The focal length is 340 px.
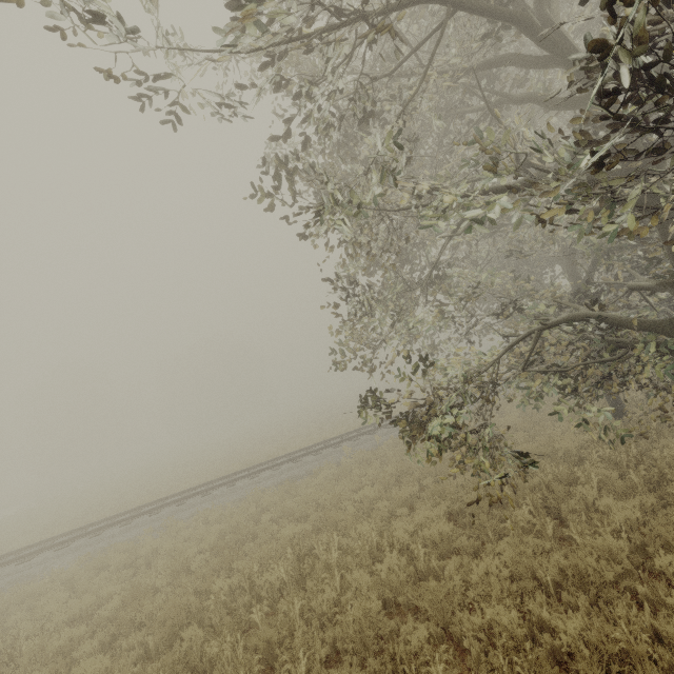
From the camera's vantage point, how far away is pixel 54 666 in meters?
6.27

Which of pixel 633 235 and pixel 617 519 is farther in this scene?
pixel 617 519

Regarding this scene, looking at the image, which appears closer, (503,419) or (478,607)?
(478,607)

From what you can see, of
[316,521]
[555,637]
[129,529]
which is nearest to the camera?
[555,637]

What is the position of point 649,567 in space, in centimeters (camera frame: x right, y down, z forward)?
(488, 359, 526)

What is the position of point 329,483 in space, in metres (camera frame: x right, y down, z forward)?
(-0.31, 5.76, 13.21)

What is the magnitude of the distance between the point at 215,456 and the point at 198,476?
6898 millimetres

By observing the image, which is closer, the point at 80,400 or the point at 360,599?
the point at 360,599

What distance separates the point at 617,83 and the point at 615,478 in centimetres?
728

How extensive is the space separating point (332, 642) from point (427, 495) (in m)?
5.01

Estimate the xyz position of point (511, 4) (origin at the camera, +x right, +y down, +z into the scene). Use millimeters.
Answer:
(3170, -6043, 6129)

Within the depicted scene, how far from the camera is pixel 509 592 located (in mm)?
4945

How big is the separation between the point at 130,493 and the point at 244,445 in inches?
405

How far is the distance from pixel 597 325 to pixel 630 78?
19.0 ft

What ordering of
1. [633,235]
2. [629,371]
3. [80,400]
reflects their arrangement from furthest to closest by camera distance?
[80,400] > [629,371] > [633,235]

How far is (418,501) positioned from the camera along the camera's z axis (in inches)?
368

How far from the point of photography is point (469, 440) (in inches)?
236

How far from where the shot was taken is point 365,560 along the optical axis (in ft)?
23.5

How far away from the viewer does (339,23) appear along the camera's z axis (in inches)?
167
